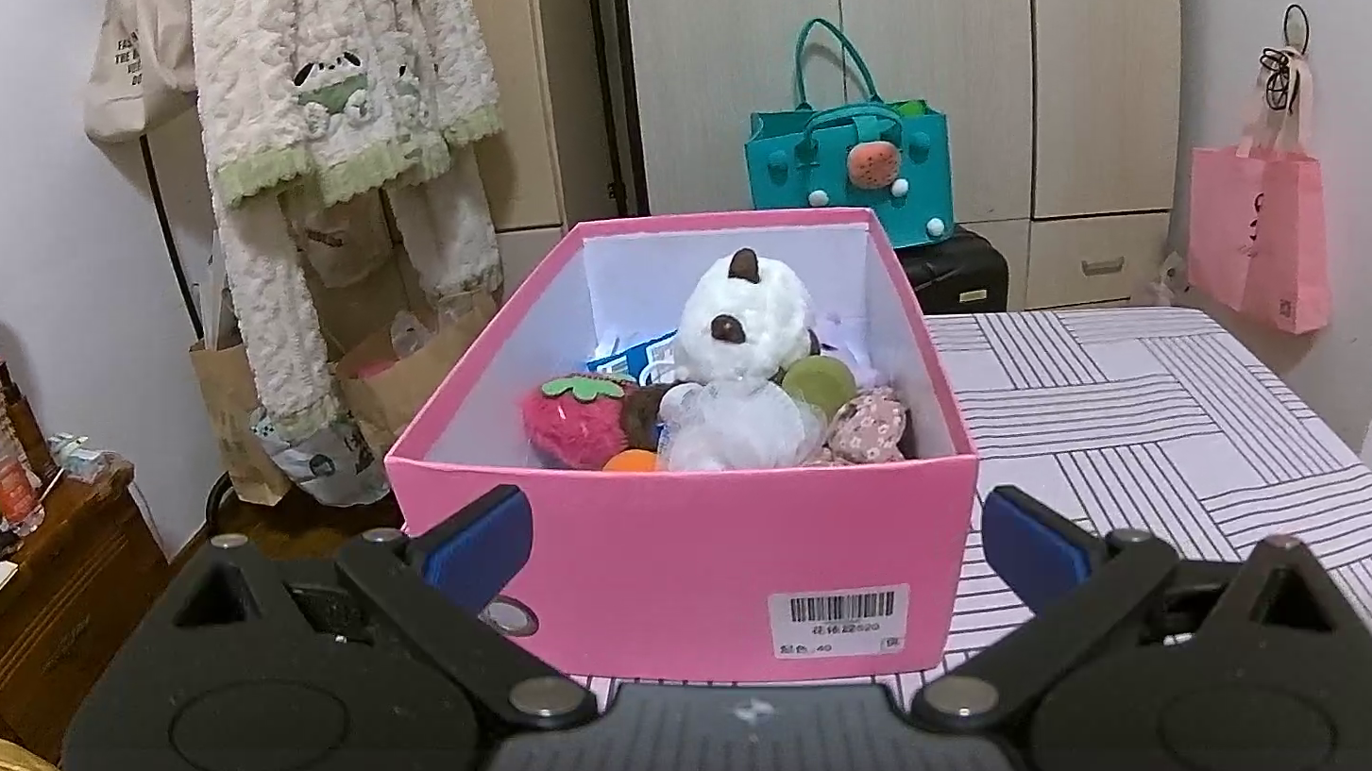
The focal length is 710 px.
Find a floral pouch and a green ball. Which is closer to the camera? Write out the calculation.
Floral pouch: at (870, 428), depth ≈ 32.8 cm
Green ball: at (819, 382), depth ≈ 36.7 cm
Compare the depths: 32.8 < 36.7
Closer: floral pouch
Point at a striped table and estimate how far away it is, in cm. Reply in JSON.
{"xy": [1166, 426], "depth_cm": 39.4}
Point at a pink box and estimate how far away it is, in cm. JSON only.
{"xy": [681, 548], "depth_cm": 22.5}
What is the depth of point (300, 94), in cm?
72.8
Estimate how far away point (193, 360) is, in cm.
104.6
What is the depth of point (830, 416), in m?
0.359
